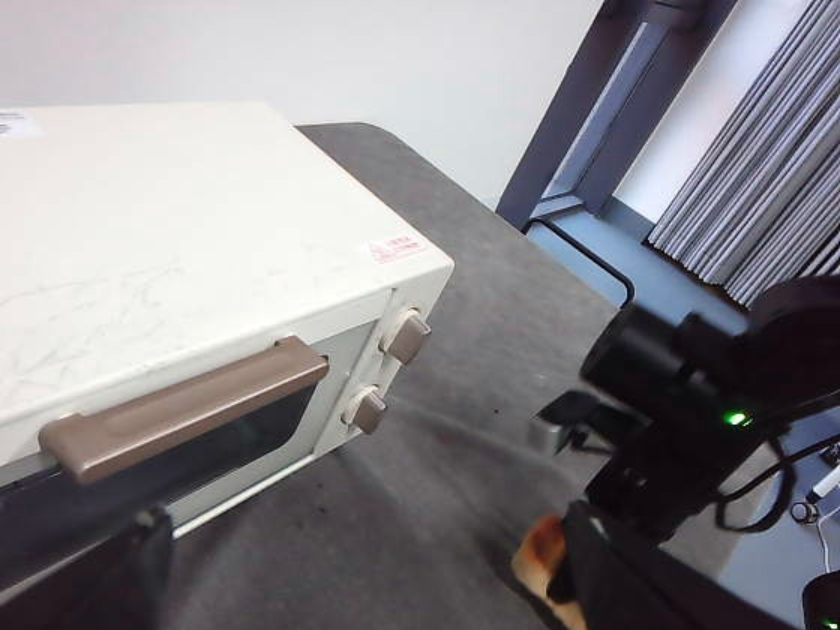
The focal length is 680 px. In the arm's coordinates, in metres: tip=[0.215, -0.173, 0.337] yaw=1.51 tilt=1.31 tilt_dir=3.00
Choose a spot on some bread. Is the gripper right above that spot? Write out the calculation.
Bread: at (536, 551)
Where the gripper would land: below the image
Error right in the image ≈ 0.211 m
Error up in the image ≈ 0.244 m
Image right, in the arm's axes = (cos(yaw), sin(yaw)) = (cos(1.51), sin(1.51)) = (0.061, 0.998)
Image up, in the arm's axes = (-sin(yaw), cos(yaw)) = (-0.998, 0.061)
Move = error right × image right + error up × image up = 0.211 × (0.061, 0.998) + 0.244 × (-0.998, 0.061) = (-0.231, 0.225) m
Goal = tip + move = (0.215, -0.173) + (-0.231, 0.225) = (-0.016, 0.052) m
Length of the move = √((-0.231)² + 0.225²) = 0.322 m
Lined up (within 0.02 m)? 0.322 ≥ 0.02, so no
